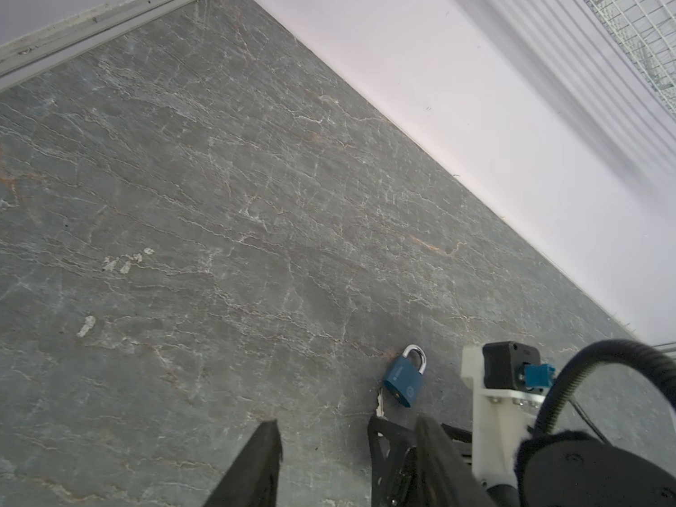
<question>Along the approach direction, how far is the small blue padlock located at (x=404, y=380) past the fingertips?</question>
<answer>17.4cm.</answer>
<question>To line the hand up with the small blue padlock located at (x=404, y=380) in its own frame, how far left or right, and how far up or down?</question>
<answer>Right 6.8cm, down 15.6cm.</answer>
